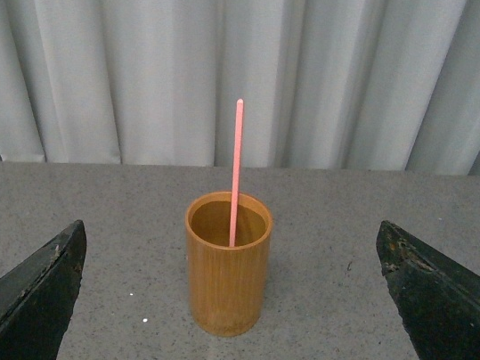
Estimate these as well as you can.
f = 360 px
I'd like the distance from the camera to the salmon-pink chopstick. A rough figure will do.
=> 361 mm
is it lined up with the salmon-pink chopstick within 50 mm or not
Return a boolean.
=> false
